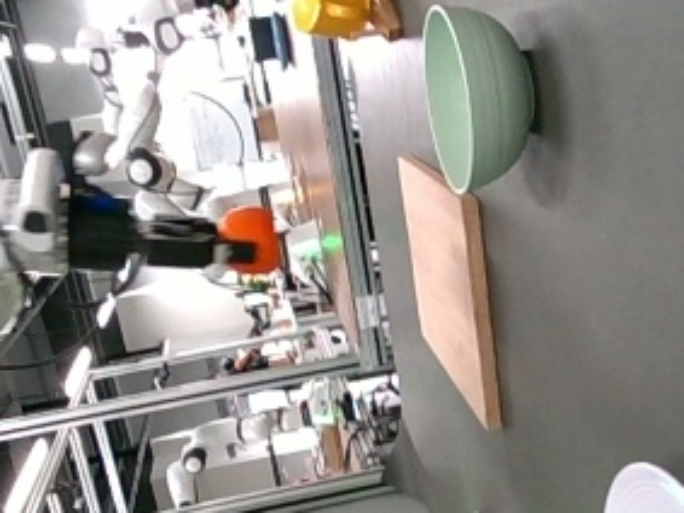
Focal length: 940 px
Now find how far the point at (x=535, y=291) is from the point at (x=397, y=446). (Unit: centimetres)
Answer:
About 101.3cm
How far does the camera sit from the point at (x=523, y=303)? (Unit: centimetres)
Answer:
About 77.6cm
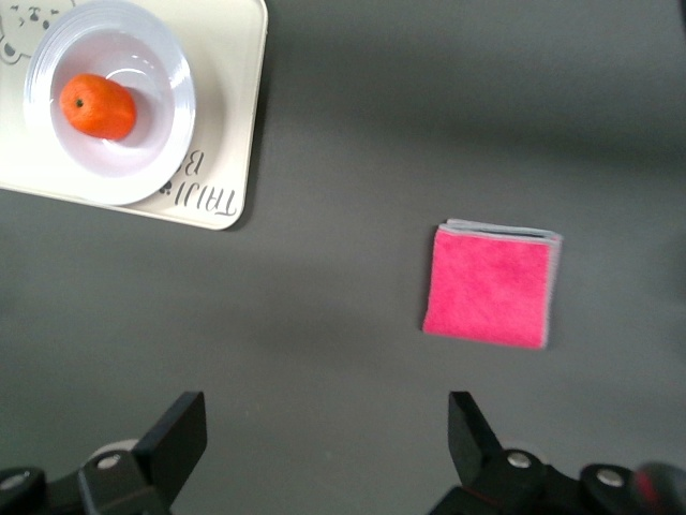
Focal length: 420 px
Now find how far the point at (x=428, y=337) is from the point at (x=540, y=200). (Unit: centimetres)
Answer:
About 18.4cm
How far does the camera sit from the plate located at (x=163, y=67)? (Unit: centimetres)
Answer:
About 46.1cm
